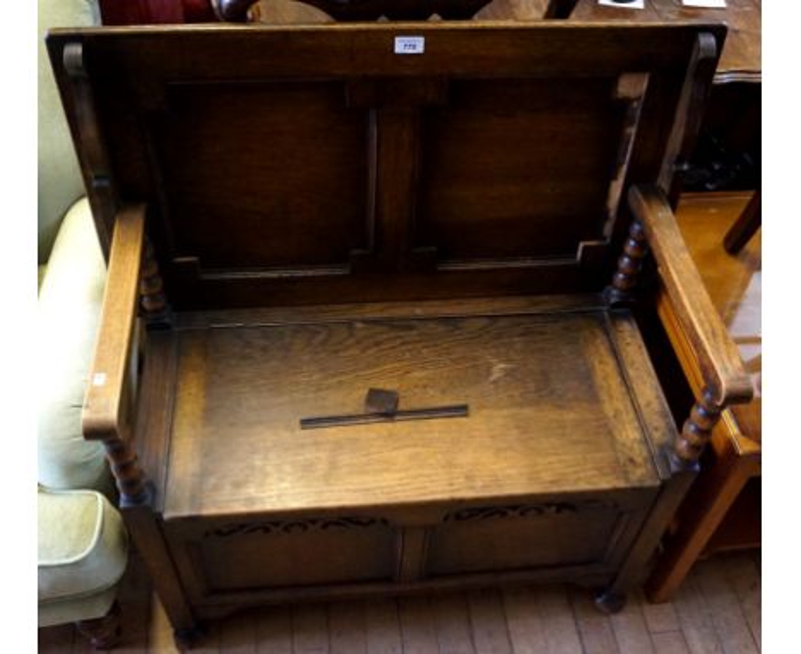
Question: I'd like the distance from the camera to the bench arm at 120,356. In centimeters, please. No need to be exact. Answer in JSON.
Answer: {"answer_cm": 171}

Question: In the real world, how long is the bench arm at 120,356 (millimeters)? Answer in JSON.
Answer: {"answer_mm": 409}

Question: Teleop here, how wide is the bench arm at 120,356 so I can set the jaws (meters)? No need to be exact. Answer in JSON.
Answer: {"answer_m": 0.05}

